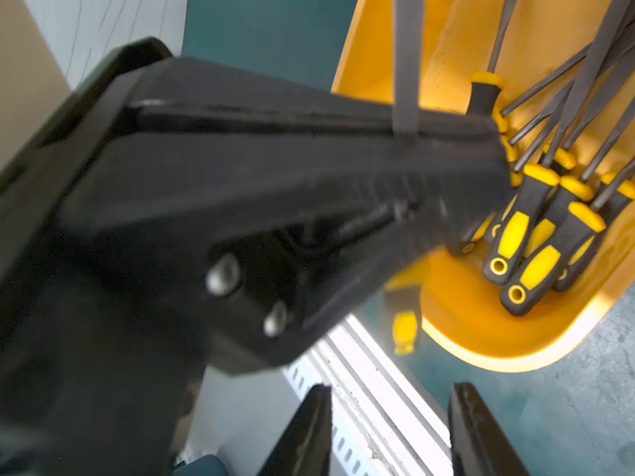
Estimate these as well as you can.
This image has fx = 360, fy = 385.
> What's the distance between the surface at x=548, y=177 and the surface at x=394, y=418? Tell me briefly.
About 20.1 centimetres.
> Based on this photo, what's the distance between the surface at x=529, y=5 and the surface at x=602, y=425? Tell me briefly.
Just about 20.9 centimetres.
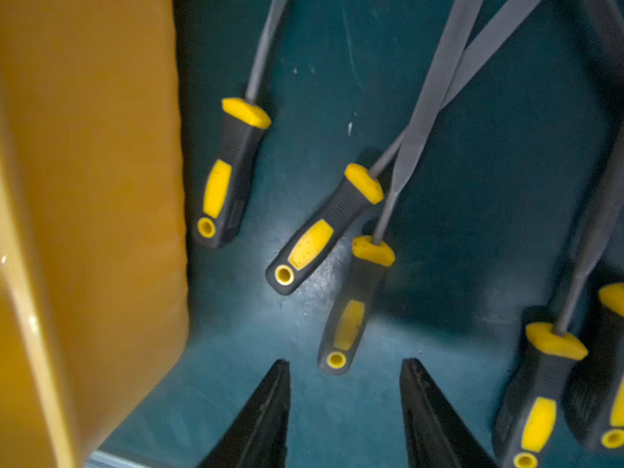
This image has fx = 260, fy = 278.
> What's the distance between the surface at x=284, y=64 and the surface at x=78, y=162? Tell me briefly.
About 7.5 centimetres.
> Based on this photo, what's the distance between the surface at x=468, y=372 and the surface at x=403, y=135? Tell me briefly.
Just about 9.9 centimetres.
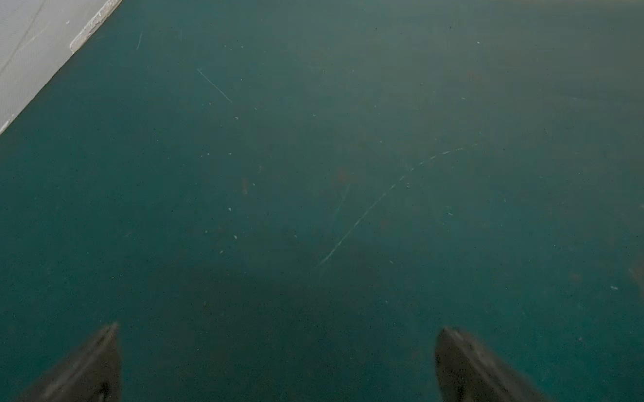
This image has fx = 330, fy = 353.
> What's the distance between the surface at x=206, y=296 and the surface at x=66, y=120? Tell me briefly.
About 18.0 centimetres.
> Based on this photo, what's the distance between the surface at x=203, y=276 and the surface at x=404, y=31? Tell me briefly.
Just about 26.6 centimetres.
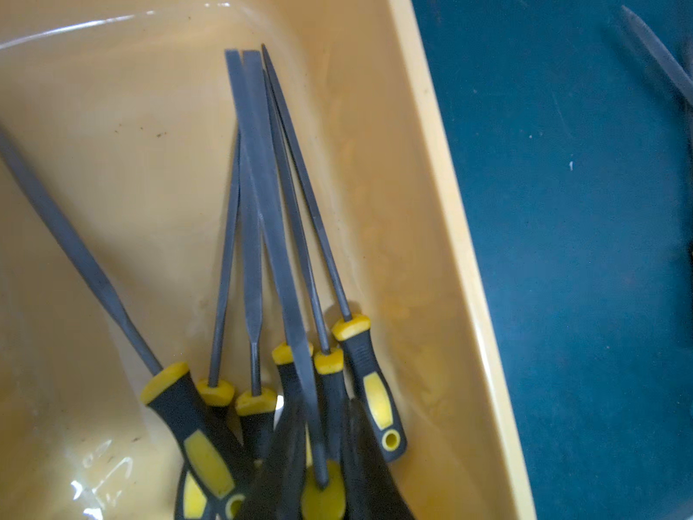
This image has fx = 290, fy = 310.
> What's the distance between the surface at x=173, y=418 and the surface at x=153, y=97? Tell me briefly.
About 11.4 centimetres.
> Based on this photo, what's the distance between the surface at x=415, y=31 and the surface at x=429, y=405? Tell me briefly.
Just about 11.1 centimetres.
